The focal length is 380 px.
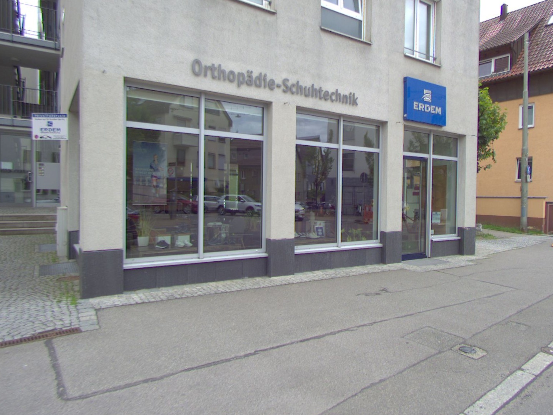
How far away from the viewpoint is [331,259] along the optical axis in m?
7.44

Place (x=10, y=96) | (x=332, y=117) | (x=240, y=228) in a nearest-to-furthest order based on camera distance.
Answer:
(x=332, y=117) < (x=240, y=228) < (x=10, y=96)

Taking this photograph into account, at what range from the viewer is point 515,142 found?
66.1ft

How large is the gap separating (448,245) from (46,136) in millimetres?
9293

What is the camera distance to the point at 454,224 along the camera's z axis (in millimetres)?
9882

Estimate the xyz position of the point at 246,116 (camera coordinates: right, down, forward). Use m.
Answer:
(-0.62, -1.82, 7.91)

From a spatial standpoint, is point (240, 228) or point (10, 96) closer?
point (240, 228)

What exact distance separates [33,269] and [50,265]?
0.42 m

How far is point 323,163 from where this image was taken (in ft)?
57.0

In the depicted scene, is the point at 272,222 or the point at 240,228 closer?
the point at 272,222

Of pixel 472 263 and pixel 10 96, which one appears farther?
pixel 10 96

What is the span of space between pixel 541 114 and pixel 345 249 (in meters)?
17.6

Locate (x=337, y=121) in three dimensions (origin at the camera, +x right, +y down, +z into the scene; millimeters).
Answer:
(1245, -1677, 7662)

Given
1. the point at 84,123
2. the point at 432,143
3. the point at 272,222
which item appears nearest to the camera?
the point at 84,123

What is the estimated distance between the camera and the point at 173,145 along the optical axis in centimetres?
1188

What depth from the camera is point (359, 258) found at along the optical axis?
25.6 ft

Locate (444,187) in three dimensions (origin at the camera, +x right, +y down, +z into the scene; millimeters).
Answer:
(4525, -519, 10085)

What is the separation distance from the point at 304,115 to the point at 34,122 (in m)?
5.32

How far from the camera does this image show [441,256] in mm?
9083

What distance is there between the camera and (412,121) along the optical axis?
27.5 ft

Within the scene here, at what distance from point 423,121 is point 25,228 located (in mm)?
10852

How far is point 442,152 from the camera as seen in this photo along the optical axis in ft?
33.5

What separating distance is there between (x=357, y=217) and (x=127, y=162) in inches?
434
